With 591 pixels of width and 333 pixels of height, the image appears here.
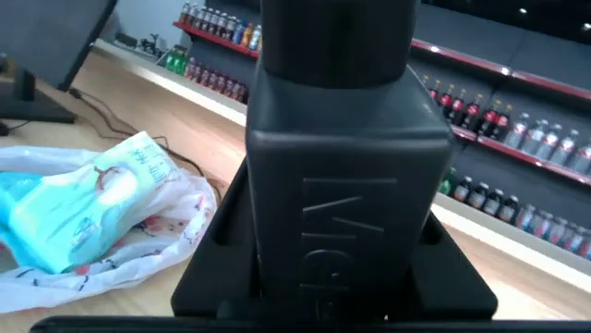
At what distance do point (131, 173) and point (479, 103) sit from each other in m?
2.303

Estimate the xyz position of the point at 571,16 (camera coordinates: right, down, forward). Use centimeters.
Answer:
(167.3, -92.9, 178.2)

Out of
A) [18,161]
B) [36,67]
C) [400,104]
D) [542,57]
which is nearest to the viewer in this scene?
[400,104]

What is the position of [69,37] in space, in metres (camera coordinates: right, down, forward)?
(-0.415, -0.245, 0.545)

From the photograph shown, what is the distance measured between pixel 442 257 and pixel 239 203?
5.9cm

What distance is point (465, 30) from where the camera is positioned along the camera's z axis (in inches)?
88.00

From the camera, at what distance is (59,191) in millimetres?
281

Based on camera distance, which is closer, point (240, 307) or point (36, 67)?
point (240, 307)

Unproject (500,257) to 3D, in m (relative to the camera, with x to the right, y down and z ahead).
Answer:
(0.351, 0.149, 0.503)

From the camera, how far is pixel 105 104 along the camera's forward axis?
0.842 metres

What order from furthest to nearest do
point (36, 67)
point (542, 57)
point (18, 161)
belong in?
point (542, 57), point (36, 67), point (18, 161)

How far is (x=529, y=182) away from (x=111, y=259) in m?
2.164

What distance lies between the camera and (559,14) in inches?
71.21

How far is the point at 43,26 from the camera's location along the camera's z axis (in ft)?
1.915

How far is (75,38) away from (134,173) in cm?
37.6

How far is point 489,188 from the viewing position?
1863mm

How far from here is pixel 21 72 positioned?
66.3 centimetres

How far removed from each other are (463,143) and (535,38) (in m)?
0.964

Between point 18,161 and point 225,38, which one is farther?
point 225,38

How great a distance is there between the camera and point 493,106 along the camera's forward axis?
201.9cm

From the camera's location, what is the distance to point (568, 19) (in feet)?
5.943

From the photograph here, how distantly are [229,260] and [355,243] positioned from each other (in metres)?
0.032

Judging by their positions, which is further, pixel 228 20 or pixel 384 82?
pixel 228 20
